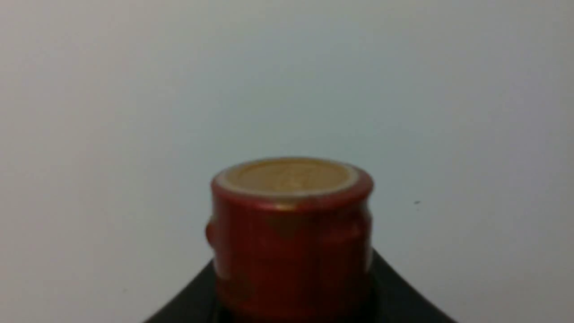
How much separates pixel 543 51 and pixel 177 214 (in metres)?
0.31

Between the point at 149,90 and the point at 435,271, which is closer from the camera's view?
the point at 149,90

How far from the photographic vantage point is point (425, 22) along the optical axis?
294mm

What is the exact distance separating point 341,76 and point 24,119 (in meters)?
0.22

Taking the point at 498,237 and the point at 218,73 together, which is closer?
the point at 218,73

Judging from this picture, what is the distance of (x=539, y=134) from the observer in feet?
1.13

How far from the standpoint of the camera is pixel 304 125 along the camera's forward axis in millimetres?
294

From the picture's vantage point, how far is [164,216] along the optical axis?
303 mm

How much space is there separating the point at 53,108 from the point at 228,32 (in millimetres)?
128

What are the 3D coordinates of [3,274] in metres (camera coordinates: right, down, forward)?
(-0.203, 0.077, 0.288)

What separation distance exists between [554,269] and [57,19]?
474 mm

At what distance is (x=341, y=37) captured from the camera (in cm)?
28.2

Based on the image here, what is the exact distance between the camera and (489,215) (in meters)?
0.36

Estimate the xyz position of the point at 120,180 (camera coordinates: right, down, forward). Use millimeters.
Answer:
(-121, 10, 291)

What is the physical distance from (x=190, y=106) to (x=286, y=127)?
0.227ft

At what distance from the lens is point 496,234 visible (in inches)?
14.60

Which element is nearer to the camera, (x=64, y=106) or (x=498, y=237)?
(x=64, y=106)

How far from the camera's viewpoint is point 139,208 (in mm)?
298

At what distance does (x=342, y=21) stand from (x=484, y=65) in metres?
0.12

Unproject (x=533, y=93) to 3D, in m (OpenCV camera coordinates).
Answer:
(0.200, -0.060, 0.334)

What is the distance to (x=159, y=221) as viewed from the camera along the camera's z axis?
303 millimetres
